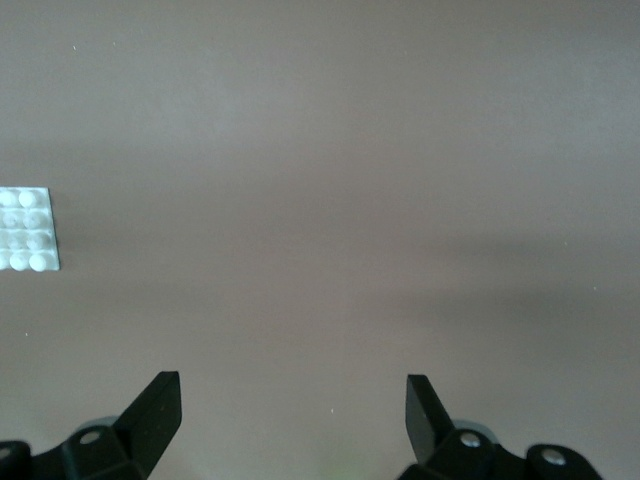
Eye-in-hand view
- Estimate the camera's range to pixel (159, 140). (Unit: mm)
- 544mm
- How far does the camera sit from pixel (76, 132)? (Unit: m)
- 0.551m
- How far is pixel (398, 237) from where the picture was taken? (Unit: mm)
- 545mm
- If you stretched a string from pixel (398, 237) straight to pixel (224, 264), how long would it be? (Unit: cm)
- 25.8cm
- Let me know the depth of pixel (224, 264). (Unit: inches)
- 22.7in
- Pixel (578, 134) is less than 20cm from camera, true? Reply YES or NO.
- NO
